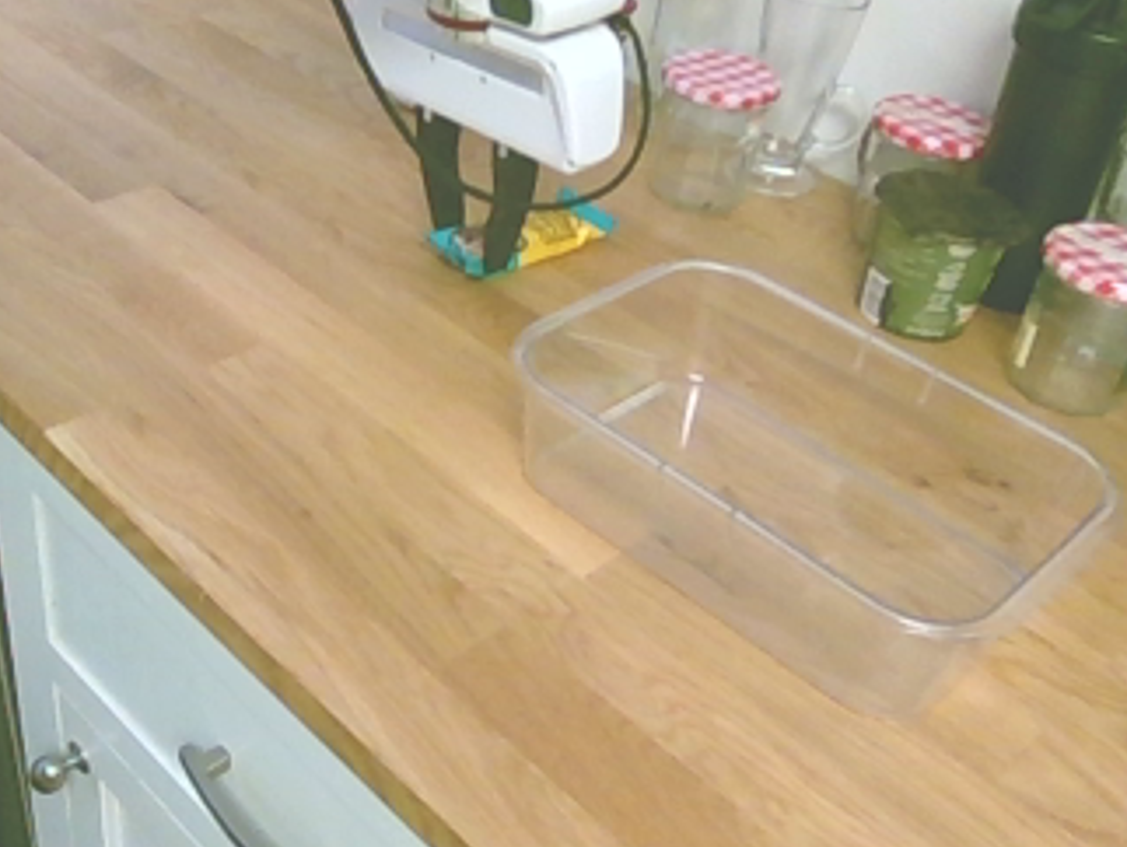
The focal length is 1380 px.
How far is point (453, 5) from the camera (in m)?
0.75
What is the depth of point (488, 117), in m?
0.80
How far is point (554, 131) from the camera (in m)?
0.76
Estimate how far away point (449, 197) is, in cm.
88.1
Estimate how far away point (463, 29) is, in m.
0.77
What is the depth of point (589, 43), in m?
0.73
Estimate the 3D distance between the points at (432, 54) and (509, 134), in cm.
7.3
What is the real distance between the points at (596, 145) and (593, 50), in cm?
5.1
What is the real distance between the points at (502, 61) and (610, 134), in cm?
7.5
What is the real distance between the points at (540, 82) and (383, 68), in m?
0.14
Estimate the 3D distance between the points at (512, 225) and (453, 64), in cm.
10.3
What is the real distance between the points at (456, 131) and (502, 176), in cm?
5.7
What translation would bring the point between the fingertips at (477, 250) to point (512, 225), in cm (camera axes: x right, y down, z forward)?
2.0, -0.9, -4.5
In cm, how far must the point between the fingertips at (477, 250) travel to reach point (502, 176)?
7.6
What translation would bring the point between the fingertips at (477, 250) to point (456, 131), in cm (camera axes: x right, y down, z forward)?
-1.4, -7.0, -2.9
